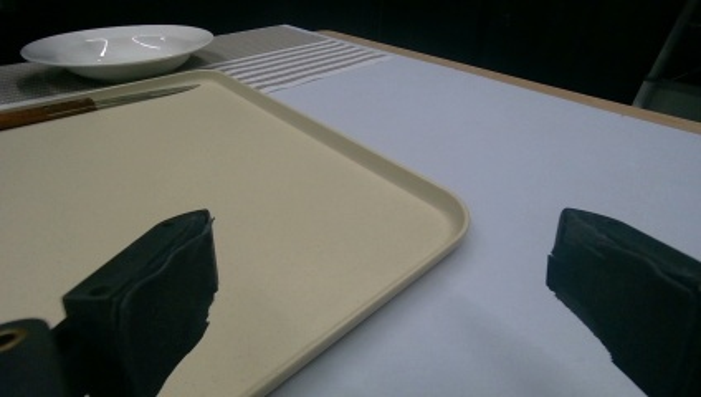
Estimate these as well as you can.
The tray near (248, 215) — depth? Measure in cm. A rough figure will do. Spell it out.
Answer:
Twenty-three centimetres
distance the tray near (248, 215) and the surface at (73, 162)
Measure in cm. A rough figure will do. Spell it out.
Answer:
Sixteen centimetres
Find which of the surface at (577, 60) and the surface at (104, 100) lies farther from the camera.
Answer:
The surface at (577, 60)
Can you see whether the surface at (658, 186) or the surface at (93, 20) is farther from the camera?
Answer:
The surface at (93, 20)
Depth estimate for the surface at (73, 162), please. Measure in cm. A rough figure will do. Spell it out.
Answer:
Twenty-seven centimetres
